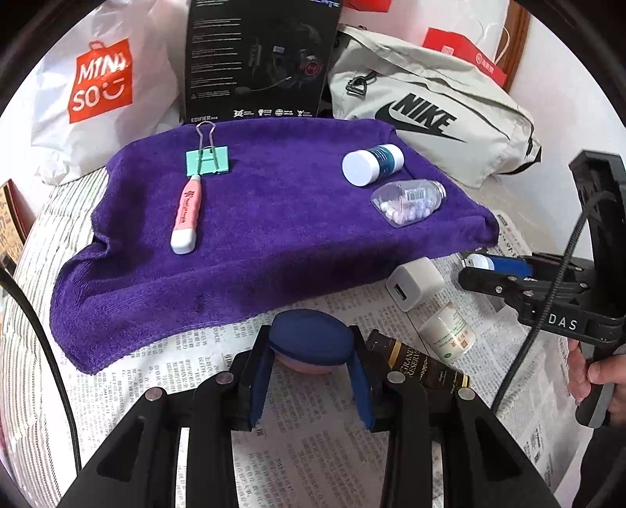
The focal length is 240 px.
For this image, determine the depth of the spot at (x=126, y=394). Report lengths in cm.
9.2 cm
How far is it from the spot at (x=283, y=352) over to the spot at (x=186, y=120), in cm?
35.0 cm
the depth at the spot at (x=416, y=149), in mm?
317 mm
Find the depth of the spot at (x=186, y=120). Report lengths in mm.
265 mm
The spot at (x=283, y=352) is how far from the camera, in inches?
3.5 in
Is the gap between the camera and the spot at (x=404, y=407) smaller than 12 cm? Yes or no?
yes
